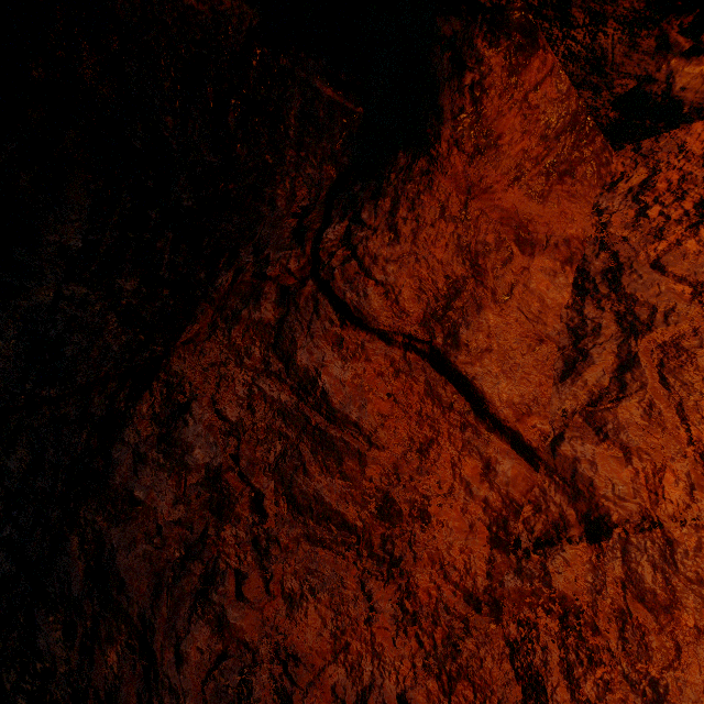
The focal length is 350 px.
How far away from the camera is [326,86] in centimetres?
158

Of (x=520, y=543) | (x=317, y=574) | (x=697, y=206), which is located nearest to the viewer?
(x=520, y=543)

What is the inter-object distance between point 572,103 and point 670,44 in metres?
0.27

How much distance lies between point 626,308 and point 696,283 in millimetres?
216

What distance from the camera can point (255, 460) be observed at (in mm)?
1276

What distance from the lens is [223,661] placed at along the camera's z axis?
43.2 inches

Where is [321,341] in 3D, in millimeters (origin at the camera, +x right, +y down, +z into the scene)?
(-112, -39, 1304)

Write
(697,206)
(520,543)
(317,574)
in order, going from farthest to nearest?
(697,206) > (317,574) > (520,543)

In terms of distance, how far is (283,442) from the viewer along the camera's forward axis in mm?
1278

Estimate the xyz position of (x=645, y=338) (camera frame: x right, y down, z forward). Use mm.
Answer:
(1020, -48, 1225)

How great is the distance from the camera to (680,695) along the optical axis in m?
0.85

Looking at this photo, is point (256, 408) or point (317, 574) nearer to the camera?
point (317, 574)

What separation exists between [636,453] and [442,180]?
110 cm

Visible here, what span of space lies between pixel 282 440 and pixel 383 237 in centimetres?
85

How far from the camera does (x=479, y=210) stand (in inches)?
52.1

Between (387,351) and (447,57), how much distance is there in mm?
1047

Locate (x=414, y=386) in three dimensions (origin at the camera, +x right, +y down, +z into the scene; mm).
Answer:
(215, 120, 1219)

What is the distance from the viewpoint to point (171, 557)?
1.23 m

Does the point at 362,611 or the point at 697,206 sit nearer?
the point at 362,611

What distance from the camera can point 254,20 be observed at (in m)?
1.54

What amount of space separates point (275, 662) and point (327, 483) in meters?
0.54

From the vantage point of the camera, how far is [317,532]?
1.17 m

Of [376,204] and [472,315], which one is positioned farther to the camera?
[376,204]
